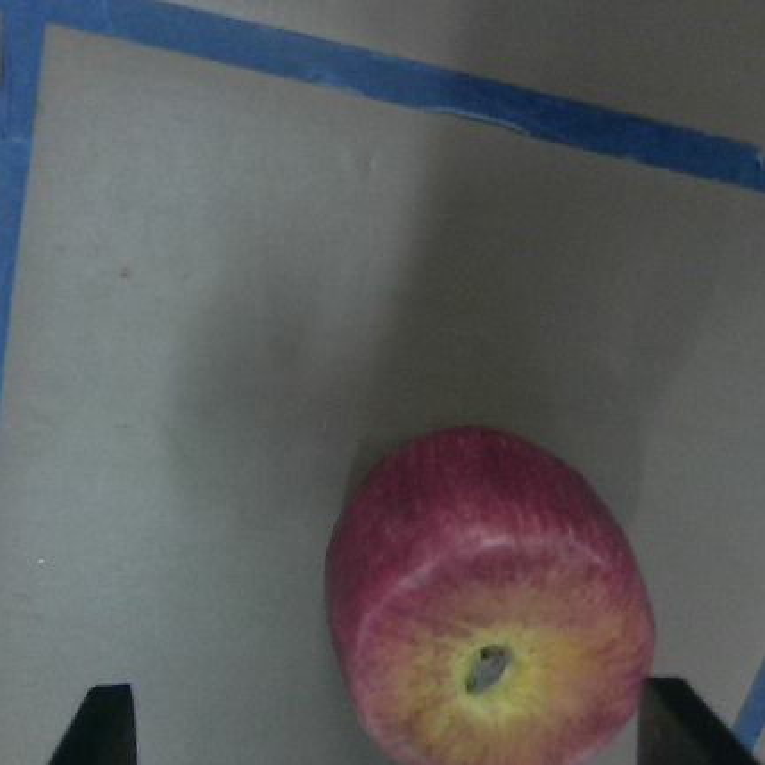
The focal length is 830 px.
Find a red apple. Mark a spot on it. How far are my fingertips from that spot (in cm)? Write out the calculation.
Where the fingertips would meet: at (380, 699), depth ~ 16.0 cm
Red apple: at (493, 621), depth ~ 16.7 cm
Ahead = object depth - fingertip depth = 16.7 - 16.0 = 0.7 cm
Right of the fingertips ~ 2.3 cm
Down from the fingertips ~ -1.3 cm
Straight-line distance = sqrt(ahead**2 + right**2 + down**2) = sqrt(0.7**2 + 2.3**2 + (-1.3)**2) = 2.7 cm
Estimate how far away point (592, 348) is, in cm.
21.2
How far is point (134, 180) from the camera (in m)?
0.192
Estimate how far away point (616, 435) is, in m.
0.221
